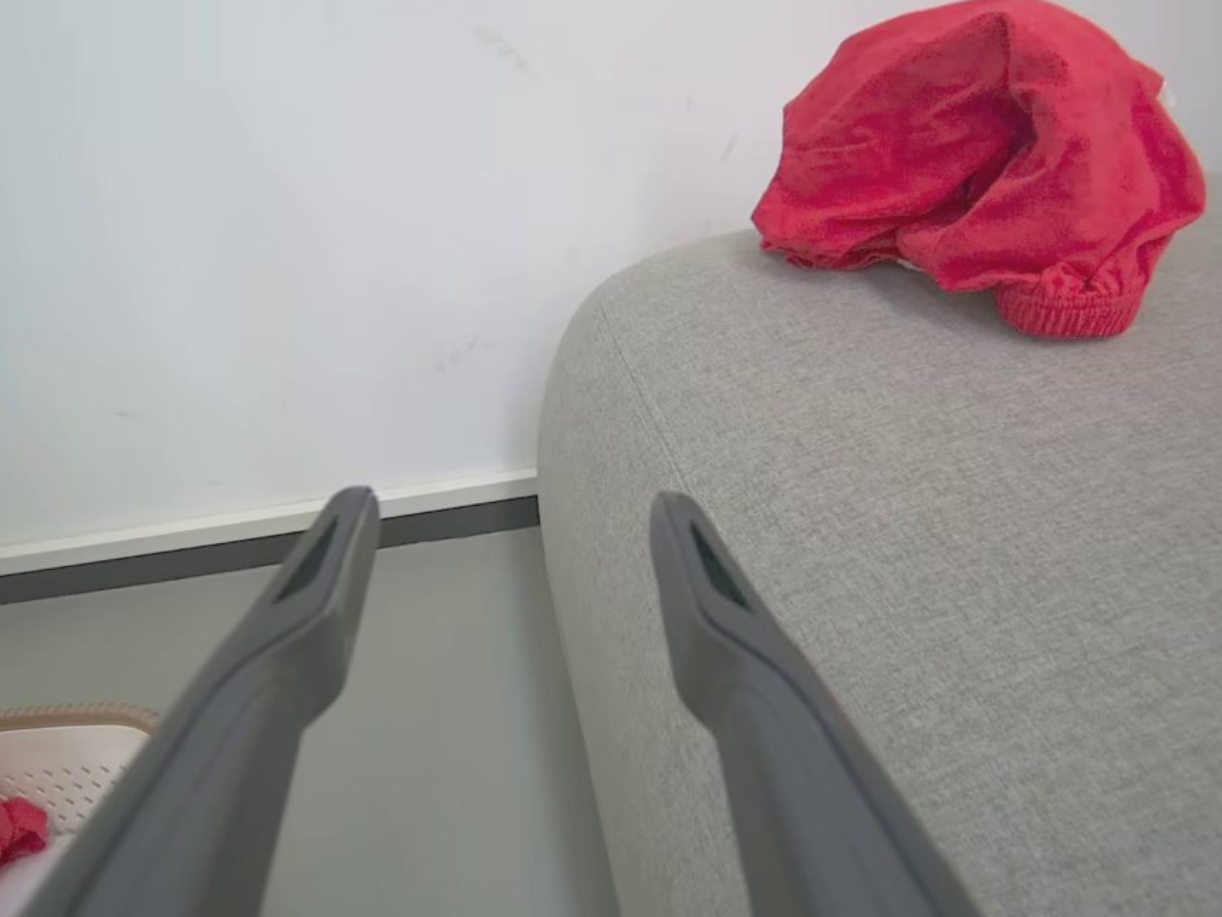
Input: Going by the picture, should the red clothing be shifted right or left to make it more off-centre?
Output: Right
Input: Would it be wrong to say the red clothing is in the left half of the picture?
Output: Yes
